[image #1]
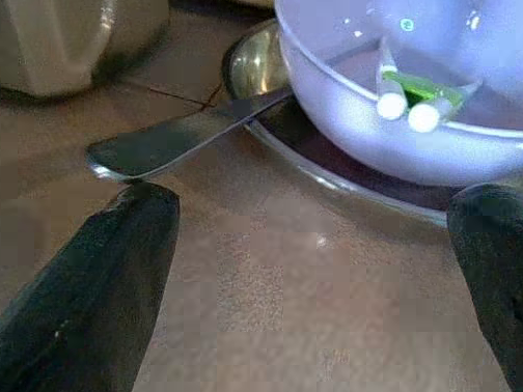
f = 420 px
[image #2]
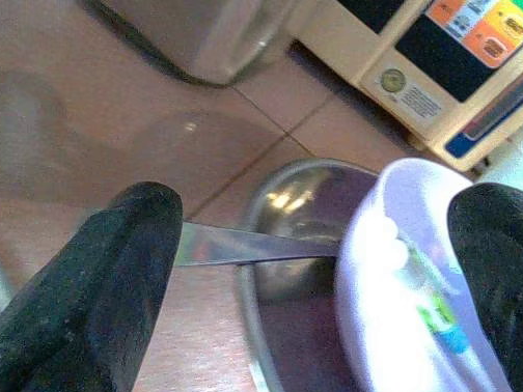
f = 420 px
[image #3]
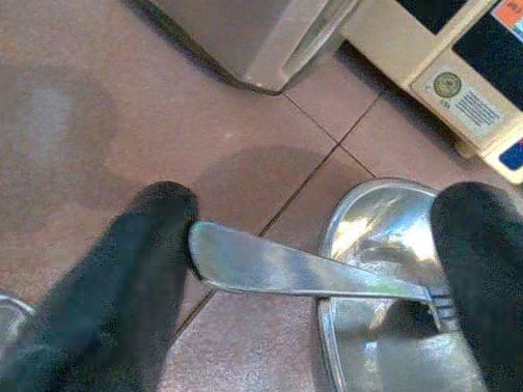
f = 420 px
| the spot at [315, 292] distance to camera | 4.5 inches |
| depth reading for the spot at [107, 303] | 2.5 inches |
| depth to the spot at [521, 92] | 10.9 inches |
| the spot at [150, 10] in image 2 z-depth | 8.9 inches |
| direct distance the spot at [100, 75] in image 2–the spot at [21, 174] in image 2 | 3.1 inches |
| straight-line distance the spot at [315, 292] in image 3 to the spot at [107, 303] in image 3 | 2.5 inches |
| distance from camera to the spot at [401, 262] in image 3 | 7.6 inches |
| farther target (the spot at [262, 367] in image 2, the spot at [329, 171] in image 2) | the spot at [329, 171] in image 2 |
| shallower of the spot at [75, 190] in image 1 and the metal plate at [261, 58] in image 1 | the spot at [75, 190] in image 1 |
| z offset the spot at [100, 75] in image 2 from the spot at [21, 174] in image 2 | 2.2 inches |
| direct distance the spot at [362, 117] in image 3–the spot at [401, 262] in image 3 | 5.0 inches |
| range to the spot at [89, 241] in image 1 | 2.9 inches |
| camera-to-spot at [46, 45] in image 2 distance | 8.3 inches |
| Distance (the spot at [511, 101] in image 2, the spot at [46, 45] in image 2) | 12.2 inches |
